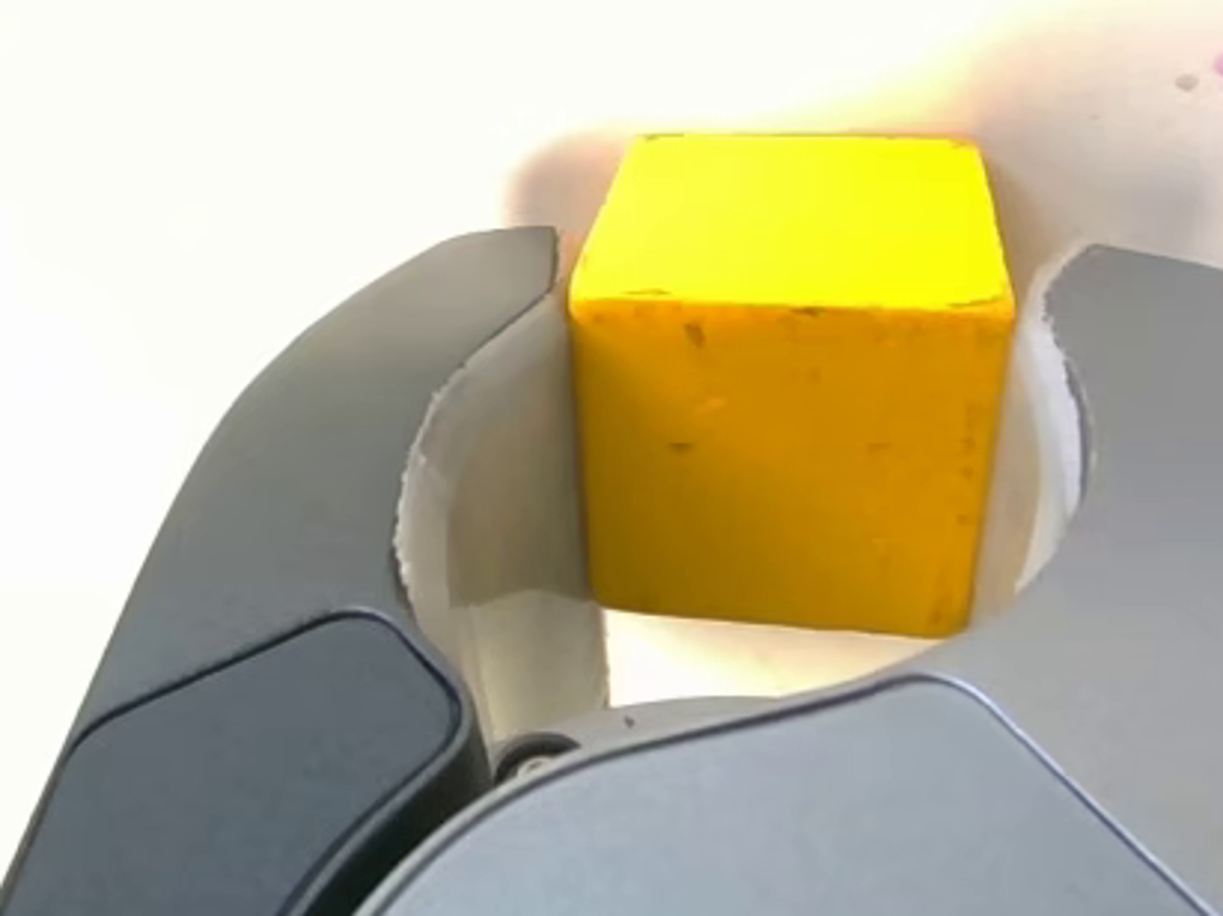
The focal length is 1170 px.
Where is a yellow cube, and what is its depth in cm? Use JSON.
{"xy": [790, 301], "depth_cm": 10.0}
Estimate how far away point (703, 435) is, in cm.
10.7
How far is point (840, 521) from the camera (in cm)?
10.8
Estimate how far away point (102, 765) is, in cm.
6.7
